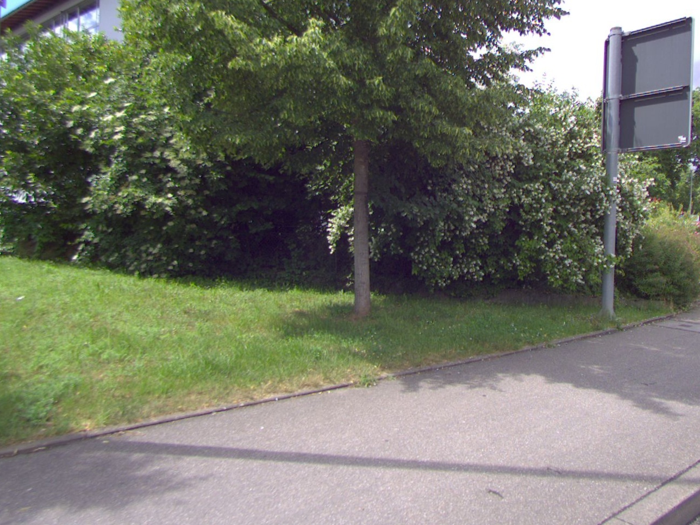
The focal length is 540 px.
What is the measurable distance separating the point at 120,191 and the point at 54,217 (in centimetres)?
335

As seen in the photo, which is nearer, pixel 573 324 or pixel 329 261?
pixel 573 324

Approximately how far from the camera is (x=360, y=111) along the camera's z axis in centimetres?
581

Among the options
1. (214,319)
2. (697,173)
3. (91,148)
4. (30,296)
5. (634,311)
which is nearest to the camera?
(214,319)

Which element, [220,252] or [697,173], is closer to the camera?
[220,252]

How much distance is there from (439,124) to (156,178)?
690 centimetres

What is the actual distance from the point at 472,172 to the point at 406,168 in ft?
3.73

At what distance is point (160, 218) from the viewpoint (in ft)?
35.5

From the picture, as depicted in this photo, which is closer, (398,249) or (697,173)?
(398,249)

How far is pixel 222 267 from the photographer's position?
479 inches

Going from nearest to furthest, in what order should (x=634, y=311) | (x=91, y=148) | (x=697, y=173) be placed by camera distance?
1. (x=634, y=311)
2. (x=91, y=148)
3. (x=697, y=173)

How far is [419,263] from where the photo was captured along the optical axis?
30.2ft

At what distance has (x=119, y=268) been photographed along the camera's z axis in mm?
11542

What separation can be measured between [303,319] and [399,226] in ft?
12.3

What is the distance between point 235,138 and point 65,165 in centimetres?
824

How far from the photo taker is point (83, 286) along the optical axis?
906cm

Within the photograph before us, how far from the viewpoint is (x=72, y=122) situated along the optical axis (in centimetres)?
1138

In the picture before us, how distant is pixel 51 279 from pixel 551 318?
849 centimetres

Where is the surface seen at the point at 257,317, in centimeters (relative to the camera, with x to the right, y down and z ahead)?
(-121, 70, 737)

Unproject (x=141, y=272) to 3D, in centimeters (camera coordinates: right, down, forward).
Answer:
(-420, 18, 1133)

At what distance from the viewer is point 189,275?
1110cm

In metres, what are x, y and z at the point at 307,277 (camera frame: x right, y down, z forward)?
(-0.89, 0.31, 11.61)

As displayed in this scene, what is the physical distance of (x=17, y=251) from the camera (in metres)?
13.6
